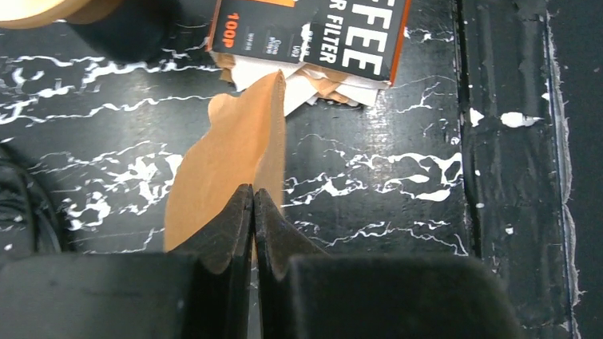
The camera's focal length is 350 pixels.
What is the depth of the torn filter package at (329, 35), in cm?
25.2
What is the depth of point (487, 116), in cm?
28.4
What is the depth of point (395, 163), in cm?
28.9
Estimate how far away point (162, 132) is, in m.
0.313
